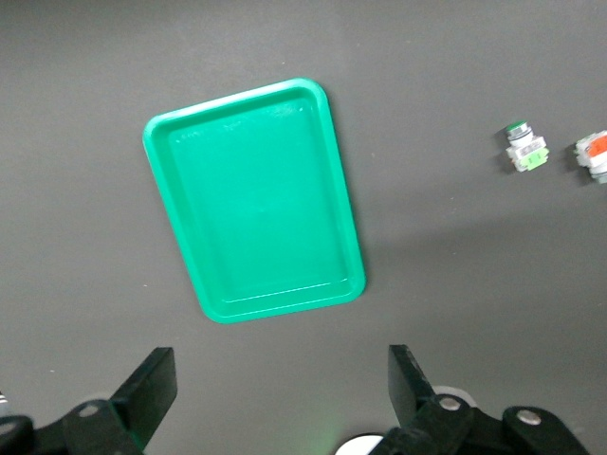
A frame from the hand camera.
How far is the green tray at [245, 163] from where the fingertips are? A rough figure will do.
Roughly 16 inches

